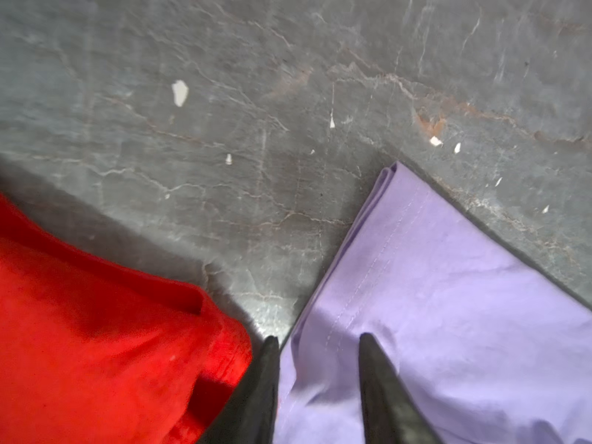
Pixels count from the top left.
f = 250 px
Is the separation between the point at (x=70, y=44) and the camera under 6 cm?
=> no
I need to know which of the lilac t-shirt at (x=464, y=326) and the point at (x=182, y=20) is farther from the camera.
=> lilac t-shirt at (x=464, y=326)
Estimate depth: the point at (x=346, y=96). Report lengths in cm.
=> 12.2
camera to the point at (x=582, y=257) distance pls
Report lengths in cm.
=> 14.7
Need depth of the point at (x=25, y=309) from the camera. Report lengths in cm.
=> 9.5
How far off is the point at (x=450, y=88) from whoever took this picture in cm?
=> 12.5
